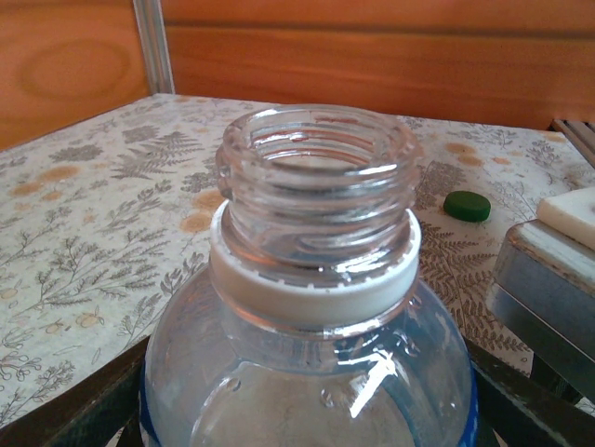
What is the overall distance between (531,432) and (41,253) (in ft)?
1.065

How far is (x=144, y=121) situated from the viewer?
1.841 feet

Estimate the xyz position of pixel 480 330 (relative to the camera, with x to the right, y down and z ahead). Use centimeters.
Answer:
(11.1, 6.6, 22.0)

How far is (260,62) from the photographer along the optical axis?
670 millimetres

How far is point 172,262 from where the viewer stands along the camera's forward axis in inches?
10.76

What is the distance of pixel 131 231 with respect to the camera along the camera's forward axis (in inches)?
12.07

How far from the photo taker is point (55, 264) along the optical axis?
0.269 metres

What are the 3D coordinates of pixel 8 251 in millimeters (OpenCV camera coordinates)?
(-227, 23, 282)

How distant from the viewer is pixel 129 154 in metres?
0.449

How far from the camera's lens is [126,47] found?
67.6cm

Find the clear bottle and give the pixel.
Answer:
[316,280]

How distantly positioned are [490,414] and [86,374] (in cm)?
19.9

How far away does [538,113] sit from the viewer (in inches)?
22.81

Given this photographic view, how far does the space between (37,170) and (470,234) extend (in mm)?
459

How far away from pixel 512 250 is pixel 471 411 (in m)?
0.037

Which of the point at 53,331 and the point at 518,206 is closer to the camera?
the point at 53,331

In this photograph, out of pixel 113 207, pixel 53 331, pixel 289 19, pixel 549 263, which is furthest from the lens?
pixel 289 19

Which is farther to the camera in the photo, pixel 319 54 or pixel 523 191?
pixel 319 54
